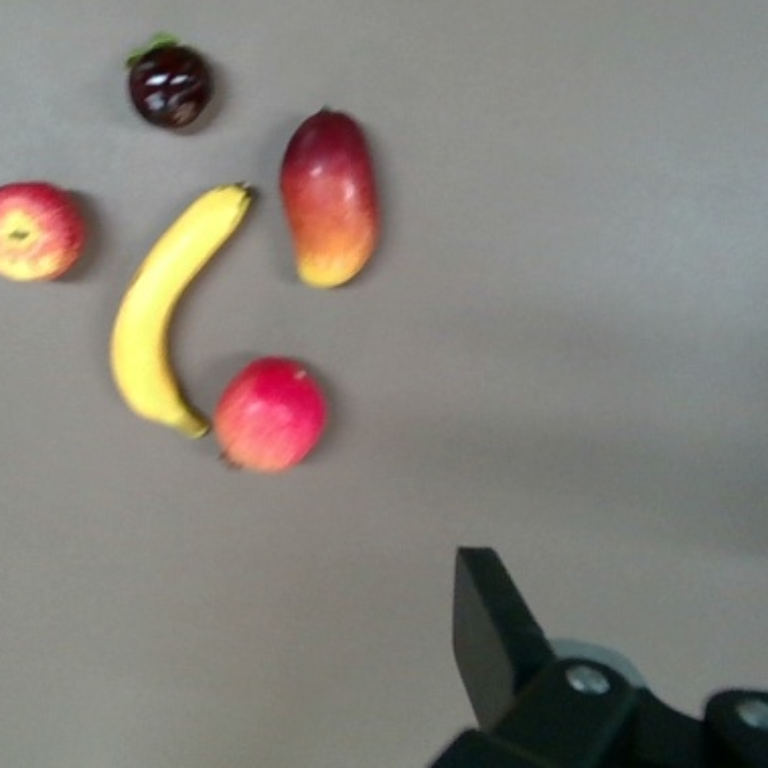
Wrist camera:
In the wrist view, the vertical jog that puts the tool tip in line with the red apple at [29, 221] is 8 centimetres up.
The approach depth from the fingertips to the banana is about 40 centimetres.
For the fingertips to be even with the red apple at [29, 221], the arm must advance 38 centimetres.
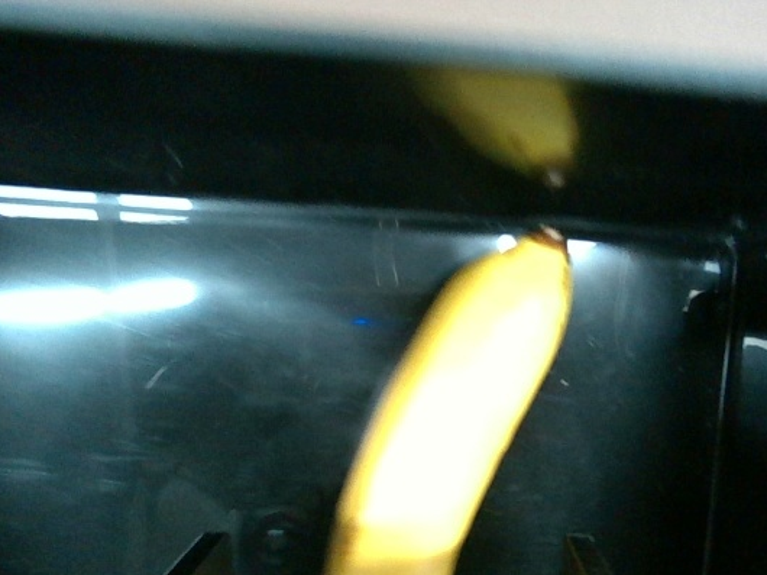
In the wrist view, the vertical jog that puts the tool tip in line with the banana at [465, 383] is 6 centimetres up.
